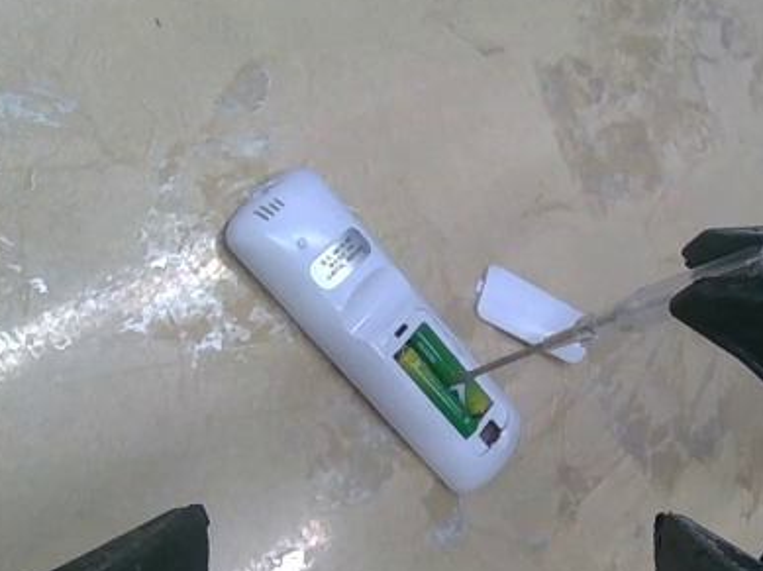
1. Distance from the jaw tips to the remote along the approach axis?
5.0 inches
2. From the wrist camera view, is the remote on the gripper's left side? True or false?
True
